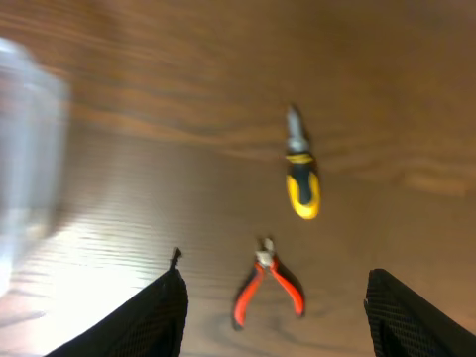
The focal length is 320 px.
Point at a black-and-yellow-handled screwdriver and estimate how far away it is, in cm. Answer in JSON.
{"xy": [302, 181], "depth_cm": 34.0}
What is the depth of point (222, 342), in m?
0.371
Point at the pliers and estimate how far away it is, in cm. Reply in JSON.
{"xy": [268, 262], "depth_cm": 36.7}
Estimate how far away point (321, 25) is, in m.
0.350
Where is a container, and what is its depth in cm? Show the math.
Location: (12, 94)
Opposite edges: (13, 43), (13, 267)
Size in pixels = 267 − 43 = 224 px
Physical size ≈ 21.2 cm
Distance = focal length × physical size / size in pixels = 320 × 21.2 / 224 = 30.3 cm
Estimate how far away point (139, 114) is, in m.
0.321
